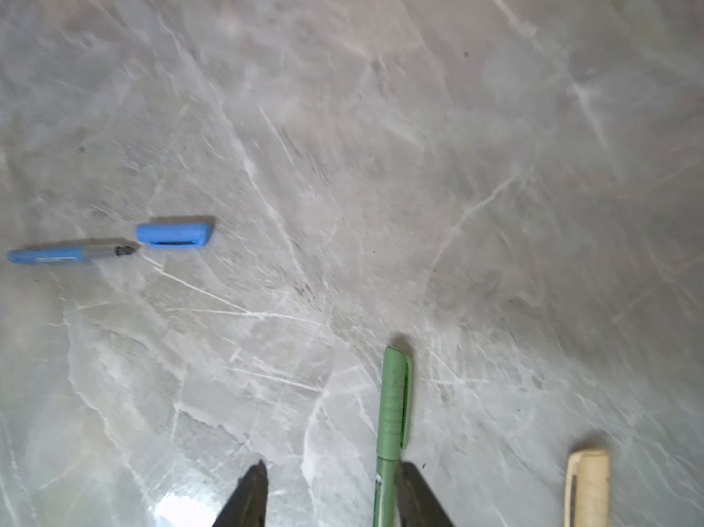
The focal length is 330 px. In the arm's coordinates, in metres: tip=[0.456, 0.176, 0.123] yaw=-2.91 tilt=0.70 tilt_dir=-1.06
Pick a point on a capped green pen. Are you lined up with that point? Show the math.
Capped green pen: pixel (393, 399)
Where the gripper would land if lowered vertically: (368, 422)
Gap right in the image ≈ 0.016 m
Gap up in the image ≈ 0.014 m
Image right, in the arm's axes = (cos(yaw), sin(yaw)) = (cos(-2.91), sin(-2.91)) = (-0.973, -0.230)
Image up, in the arm's axes = (-sin(yaw), cos(yaw)) = (0.230, -0.973)
Move = gap right * image right + gap up * image up = 0.016 * (-0.973, -0.230) + 0.014 * (0.230, -0.973) = (-0.012, -0.017) m
Target = tip + move = (0.456, 0.176) + (-0.012, -0.017) = (0.444, 0.159) m
Distance to move = sqrt((-0.012)^2 + (-0.017)^2) = 0.021 m
Lined up (within 0.02 m)? 0.021 >= 0.02, so no
